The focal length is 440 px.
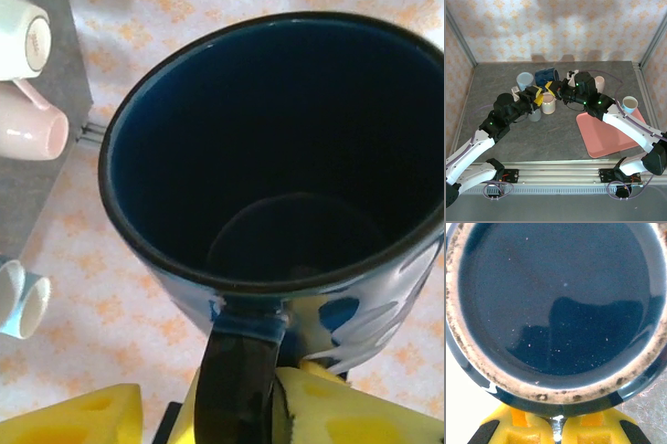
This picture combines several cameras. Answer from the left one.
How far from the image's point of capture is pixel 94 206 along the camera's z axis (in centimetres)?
85.9

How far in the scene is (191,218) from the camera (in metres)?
0.143

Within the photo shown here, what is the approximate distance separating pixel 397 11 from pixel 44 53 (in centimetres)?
41.6

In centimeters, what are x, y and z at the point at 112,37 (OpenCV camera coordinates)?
(-17.4, -29.3, 68.3)

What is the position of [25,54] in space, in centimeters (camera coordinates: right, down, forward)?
(-16.2, -13.8, 35.2)

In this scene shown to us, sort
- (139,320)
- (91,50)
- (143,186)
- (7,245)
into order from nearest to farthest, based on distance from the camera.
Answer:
(143,186) < (7,245) < (91,50) < (139,320)

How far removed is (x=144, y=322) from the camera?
0.777 metres

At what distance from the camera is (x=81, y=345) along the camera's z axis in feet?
2.451

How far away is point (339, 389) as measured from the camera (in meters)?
0.079

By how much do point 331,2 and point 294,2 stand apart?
4.6cm

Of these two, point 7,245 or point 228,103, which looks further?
point 7,245

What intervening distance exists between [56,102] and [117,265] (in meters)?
0.312

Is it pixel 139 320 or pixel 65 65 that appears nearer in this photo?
pixel 65 65

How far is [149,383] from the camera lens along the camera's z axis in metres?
0.735

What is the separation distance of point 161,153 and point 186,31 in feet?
1.901

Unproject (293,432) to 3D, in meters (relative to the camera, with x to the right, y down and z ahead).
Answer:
(0.011, 0.033, 0.067)

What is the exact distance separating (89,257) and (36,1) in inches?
17.37

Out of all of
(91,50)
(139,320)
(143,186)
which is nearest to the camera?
(143,186)

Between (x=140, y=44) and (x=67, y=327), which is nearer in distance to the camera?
(x=140, y=44)

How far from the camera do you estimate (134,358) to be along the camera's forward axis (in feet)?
2.458

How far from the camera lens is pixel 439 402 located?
0.783 metres

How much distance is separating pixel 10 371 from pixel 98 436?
766 mm

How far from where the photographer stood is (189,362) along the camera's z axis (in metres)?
0.757
